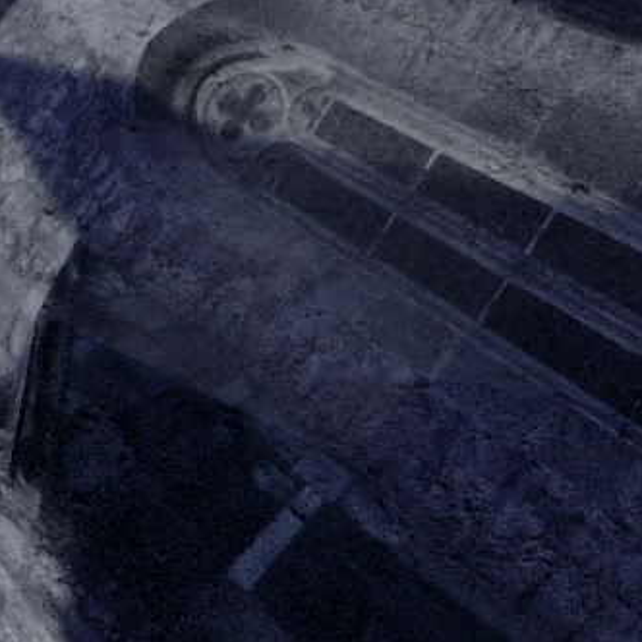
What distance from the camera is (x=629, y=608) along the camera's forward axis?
8.16ft

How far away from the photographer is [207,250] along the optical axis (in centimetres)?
295

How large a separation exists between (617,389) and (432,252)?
2.98 feet

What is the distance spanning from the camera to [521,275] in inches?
116

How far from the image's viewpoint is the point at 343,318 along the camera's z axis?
9.18 feet

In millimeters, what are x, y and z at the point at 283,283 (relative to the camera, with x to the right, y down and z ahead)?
(-183, -181, 2857)

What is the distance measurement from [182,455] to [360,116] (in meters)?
1.94

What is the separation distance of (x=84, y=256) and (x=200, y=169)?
0.79 m

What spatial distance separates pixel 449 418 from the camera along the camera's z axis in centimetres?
266

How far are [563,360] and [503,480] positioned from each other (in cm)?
63

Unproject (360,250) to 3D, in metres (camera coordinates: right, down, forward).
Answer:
(0.18, -0.36, 3.12)

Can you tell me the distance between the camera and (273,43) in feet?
10.8

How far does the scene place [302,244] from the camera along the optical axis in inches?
120

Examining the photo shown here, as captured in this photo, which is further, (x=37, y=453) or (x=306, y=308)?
(x=306, y=308)

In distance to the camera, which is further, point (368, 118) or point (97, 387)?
point (368, 118)

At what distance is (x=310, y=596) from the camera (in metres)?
2.03

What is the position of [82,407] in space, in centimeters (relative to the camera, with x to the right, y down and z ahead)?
(-83, 30, 212)

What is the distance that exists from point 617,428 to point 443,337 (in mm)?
715

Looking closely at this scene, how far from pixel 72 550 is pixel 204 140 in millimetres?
2333

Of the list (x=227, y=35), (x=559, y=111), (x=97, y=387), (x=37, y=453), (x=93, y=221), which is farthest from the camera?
(x=227, y=35)

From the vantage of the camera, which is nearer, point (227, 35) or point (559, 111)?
point (559, 111)

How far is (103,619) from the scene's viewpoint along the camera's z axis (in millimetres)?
1644

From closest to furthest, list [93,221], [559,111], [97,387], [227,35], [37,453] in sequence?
[37,453] → [97,387] → [559,111] → [93,221] → [227,35]
